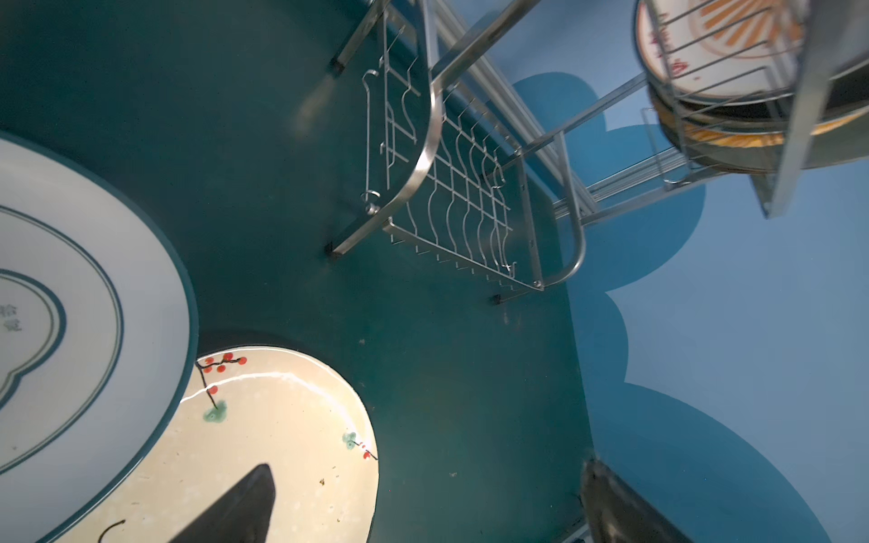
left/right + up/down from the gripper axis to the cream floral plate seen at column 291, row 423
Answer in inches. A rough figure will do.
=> It's 4 inches to the left and 4 inches down in the gripper's frame.
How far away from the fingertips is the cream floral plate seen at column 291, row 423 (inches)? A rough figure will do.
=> That's about 7 inches.
